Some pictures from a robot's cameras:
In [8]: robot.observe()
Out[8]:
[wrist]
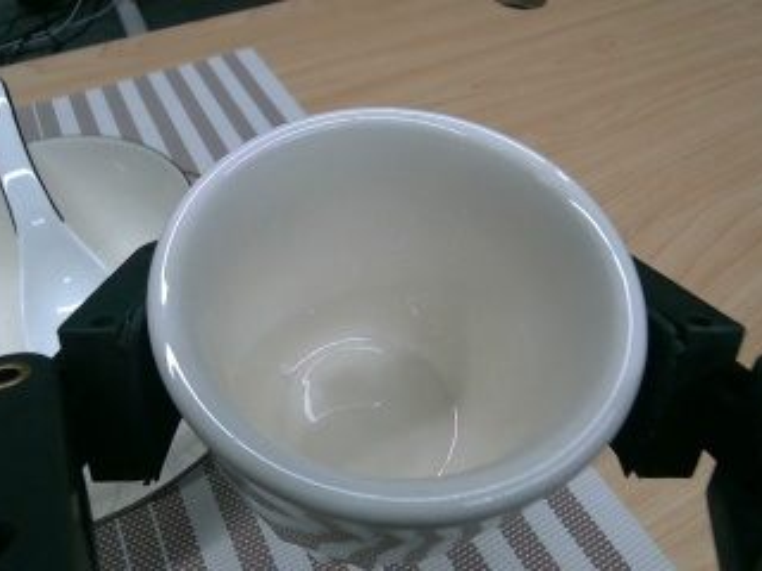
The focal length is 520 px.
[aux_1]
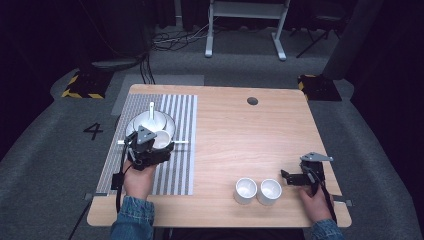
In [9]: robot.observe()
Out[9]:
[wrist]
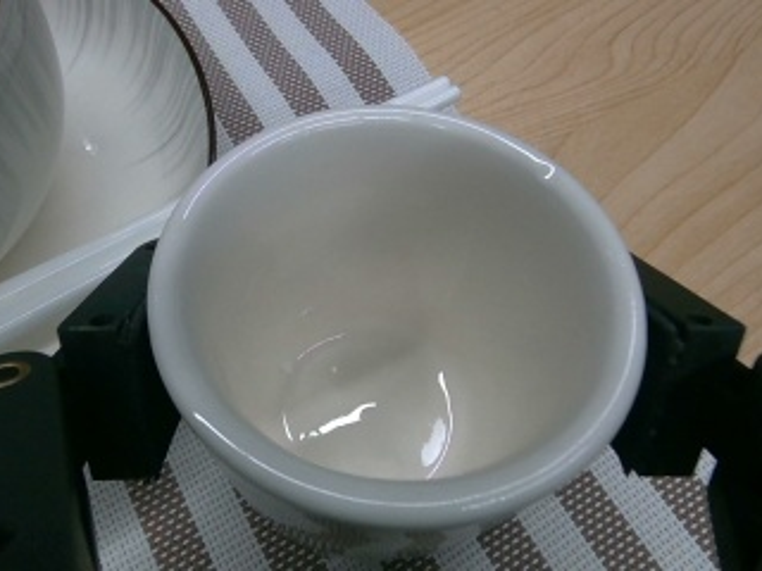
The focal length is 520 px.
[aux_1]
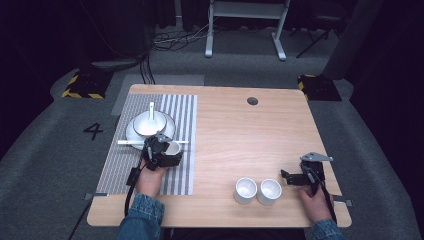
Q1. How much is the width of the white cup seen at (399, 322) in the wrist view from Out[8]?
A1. 7.3 cm

